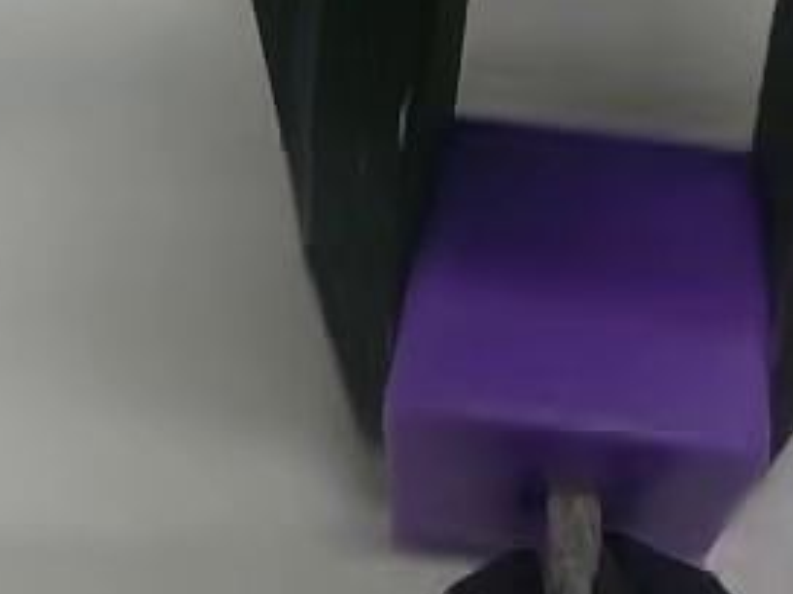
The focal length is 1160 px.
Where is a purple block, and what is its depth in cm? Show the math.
Pixel: (587, 315)
Endpoints: (400, 335), (767, 345)
Apparent size = √((767 - 400)² + (345 - 335)²) = 367 px
True size ≈ 2.8 cm
Distance from the camera = focal length × true size / apparent size = 1160 × 2.8 / 367 = 8.9 cm
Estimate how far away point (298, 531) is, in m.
0.106
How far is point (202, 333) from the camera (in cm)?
11.6
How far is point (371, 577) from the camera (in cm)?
10.4
